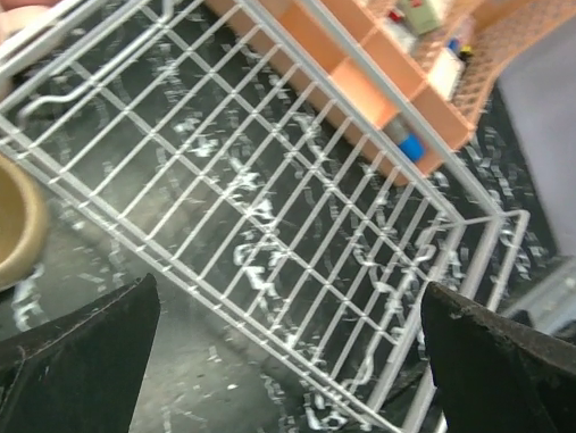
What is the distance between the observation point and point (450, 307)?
118 millimetres

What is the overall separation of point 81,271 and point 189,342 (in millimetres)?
110

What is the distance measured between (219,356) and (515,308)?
17.81 inches

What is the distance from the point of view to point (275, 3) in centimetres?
42.6

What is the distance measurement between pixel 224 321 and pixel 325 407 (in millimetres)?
144

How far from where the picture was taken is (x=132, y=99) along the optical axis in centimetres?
41.1

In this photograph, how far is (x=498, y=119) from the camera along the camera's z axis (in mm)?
699

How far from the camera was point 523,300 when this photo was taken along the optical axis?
2.117 feet

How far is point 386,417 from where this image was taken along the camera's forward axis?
1.601 feet

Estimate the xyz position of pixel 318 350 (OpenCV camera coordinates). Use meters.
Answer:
(0.032, 0.140, 0.458)

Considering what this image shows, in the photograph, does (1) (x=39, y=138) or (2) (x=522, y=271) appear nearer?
(1) (x=39, y=138)

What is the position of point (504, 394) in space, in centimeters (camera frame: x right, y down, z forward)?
(4.3, 3.6, 8.6)

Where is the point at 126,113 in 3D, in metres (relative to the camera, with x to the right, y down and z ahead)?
(-0.144, -0.092, 0.402)

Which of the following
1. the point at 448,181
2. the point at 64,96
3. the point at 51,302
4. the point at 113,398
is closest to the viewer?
the point at 113,398

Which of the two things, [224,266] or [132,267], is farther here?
[224,266]

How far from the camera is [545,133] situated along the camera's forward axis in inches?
28.19

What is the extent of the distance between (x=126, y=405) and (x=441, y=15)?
0.592 metres

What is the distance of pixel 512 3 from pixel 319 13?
37.9cm

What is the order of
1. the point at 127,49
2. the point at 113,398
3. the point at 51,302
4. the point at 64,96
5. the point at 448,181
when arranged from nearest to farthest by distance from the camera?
the point at 113,398 < the point at 51,302 < the point at 64,96 < the point at 127,49 < the point at 448,181

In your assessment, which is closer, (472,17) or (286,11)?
(286,11)

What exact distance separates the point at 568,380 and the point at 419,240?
20.13 inches

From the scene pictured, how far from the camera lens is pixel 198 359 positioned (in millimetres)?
396

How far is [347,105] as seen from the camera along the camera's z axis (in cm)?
47.0
